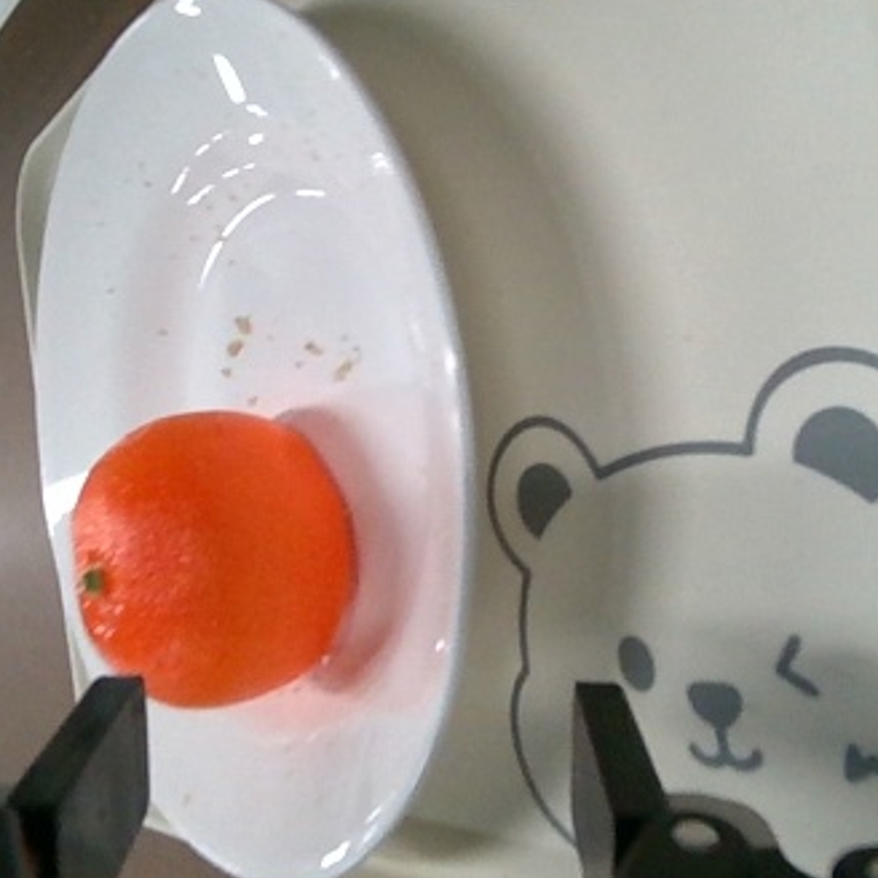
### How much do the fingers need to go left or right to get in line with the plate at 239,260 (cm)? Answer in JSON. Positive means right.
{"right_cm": -4.7}

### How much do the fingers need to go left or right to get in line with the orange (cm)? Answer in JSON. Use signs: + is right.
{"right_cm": -3.9}

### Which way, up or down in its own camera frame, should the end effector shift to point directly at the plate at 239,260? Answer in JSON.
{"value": "up"}

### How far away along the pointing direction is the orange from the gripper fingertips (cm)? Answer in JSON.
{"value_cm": 7.8}

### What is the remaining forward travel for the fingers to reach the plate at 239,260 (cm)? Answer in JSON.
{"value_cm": 16.5}

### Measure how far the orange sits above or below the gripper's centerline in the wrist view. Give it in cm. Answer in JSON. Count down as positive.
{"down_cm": -0.8}

